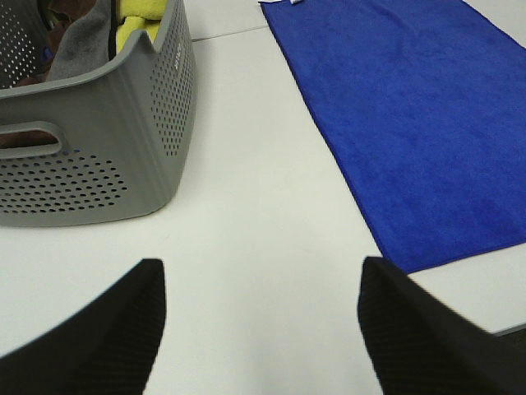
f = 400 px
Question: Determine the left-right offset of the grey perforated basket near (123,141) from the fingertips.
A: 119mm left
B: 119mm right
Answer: A

